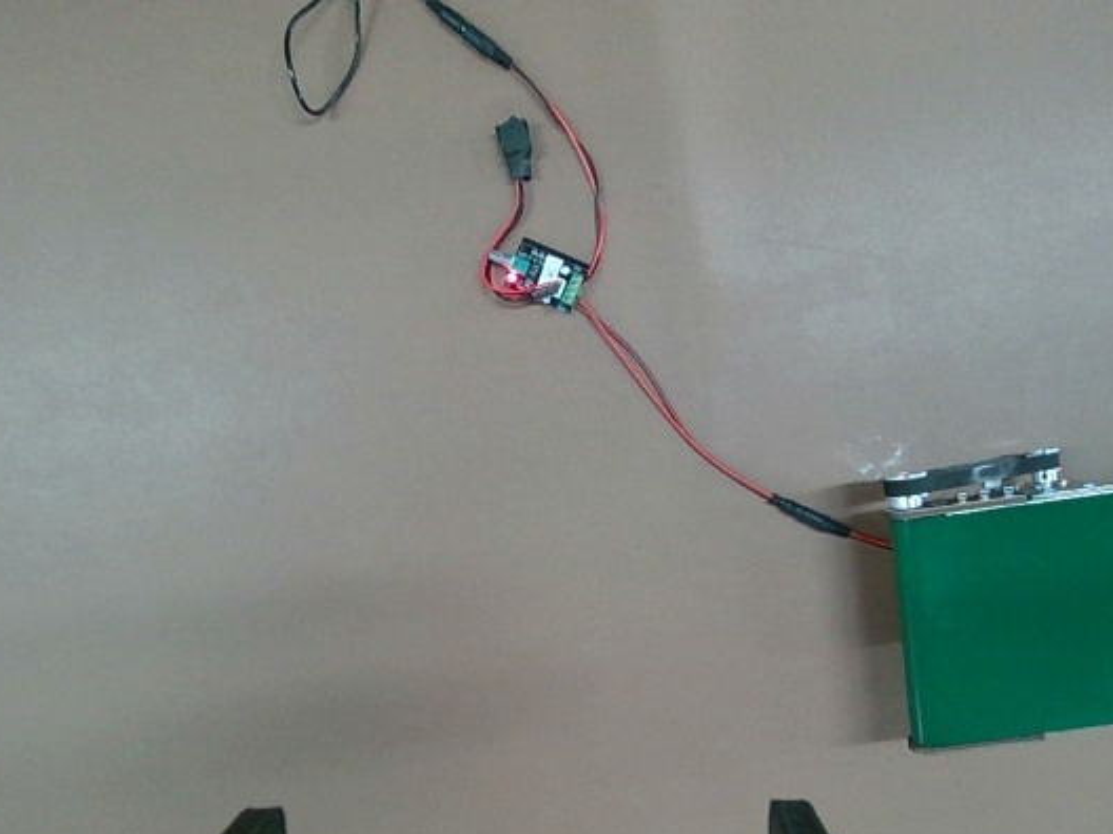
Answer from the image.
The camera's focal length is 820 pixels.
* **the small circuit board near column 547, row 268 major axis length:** 5.0 centimeters
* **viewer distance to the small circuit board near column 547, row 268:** 54.2 centimeters
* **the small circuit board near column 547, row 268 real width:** 3.4 centimeters
